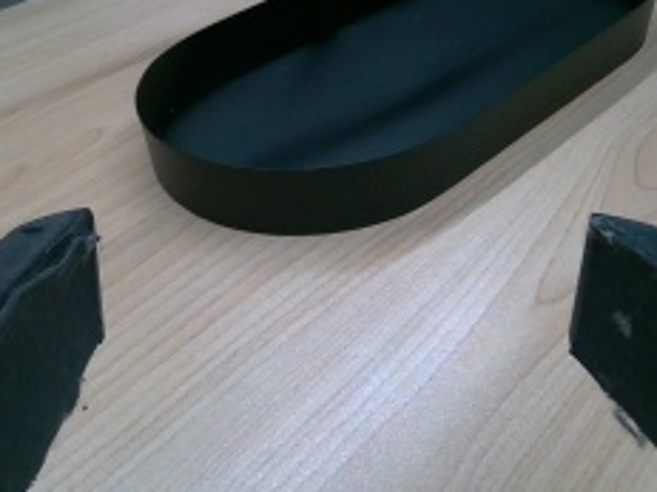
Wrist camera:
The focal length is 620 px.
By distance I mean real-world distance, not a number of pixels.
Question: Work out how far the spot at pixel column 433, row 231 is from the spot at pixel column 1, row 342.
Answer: 18.0 cm

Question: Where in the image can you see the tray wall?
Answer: column 271, row 174

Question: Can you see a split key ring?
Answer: no

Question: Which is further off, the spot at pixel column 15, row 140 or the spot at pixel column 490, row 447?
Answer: the spot at pixel column 15, row 140

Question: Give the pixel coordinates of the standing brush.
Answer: can't see any standing brush

